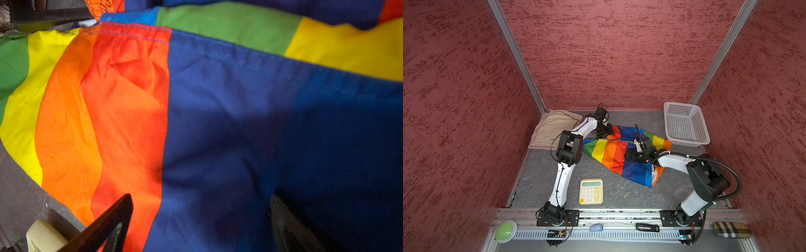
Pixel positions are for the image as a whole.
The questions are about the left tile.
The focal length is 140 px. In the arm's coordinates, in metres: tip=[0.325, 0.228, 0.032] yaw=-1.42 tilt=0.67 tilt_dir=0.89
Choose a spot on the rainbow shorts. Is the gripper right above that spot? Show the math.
Rainbow shorts: pixel (130, 109)
Where the gripper would land: (200, 199)
Offset right in the image ~ -0.050 m
Offset up in the image ~ 0.059 m
Image right, in the arm's axes = (cos(yaw), sin(yaw)) = (cos(-1.42), sin(-1.42)) = (0.150, -0.989)
Image up, in the arm's axes = (-sin(yaw), cos(yaw)) = (0.989, 0.150)
Move = offset right * image right + offset up * image up = -0.050 * (0.150, -0.989) + 0.059 * (0.989, 0.150) = (0.051, 0.058) m
Goal = tip + move = (0.325, 0.228) + (0.051, 0.058) = (0.376, 0.286) m
Length of the move = sqrt(0.051**2 + 0.058**2) = 0.077 m
Lined up (within 0.02 m)? 0.077 >= 0.02, so no
